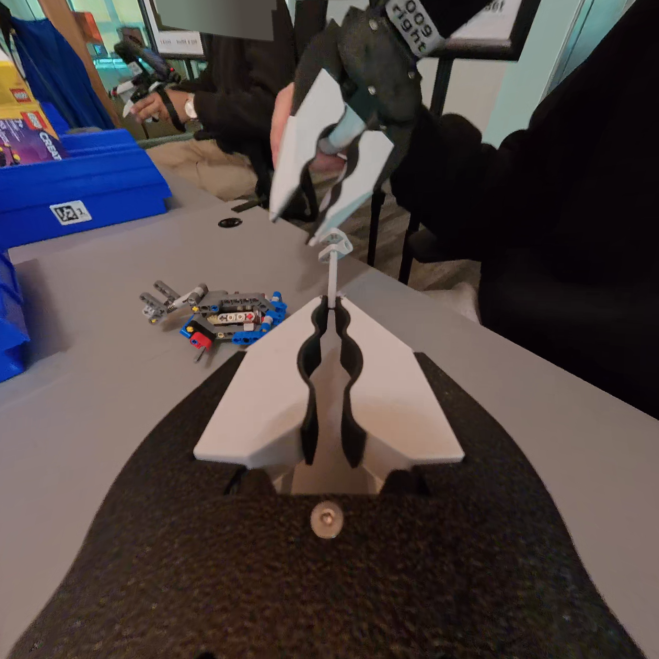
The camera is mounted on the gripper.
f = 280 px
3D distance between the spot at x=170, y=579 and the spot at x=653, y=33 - 35.6 centimetres
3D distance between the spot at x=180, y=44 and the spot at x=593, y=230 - 144.9 centimetres
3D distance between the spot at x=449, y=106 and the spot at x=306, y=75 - 264.9 centimetres
